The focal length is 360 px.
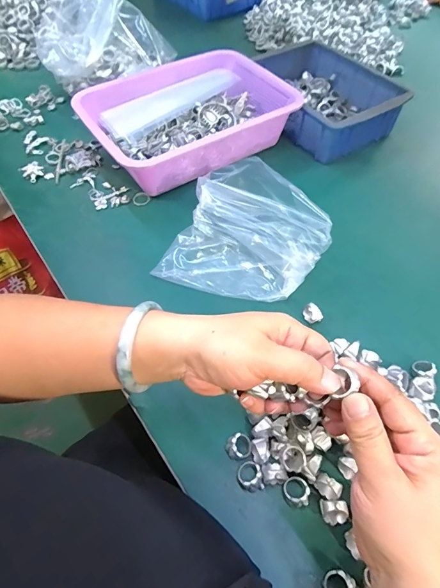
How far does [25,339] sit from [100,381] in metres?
0.063

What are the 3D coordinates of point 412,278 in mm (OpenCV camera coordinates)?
(245, -20, 453)

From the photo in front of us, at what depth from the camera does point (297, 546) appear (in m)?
0.291

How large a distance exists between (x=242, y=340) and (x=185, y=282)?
0.746ft

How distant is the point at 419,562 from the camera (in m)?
0.185

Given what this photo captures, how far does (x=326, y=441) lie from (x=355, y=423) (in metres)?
0.114

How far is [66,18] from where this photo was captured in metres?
0.663

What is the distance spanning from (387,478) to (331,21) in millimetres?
970

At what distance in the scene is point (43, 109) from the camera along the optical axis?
664mm

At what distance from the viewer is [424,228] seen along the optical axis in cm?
49.6

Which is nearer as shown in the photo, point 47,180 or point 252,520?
point 252,520

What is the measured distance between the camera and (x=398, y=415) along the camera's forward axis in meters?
0.217

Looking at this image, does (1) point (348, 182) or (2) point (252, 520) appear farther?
(1) point (348, 182)

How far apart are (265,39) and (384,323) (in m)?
0.722

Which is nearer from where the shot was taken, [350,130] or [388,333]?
[388,333]

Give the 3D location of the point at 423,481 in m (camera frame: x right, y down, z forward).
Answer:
(0.112, 0.103, 0.196)

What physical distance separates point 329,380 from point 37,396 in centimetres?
22.5

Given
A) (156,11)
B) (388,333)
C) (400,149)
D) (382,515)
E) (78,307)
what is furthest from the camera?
(156,11)

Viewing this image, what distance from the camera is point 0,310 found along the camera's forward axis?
0.267 metres

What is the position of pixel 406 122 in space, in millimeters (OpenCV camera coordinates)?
(335, -308, 641)

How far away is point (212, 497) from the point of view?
0.323m

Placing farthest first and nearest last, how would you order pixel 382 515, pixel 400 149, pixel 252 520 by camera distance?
pixel 400 149 → pixel 252 520 → pixel 382 515

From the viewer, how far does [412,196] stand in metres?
0.533
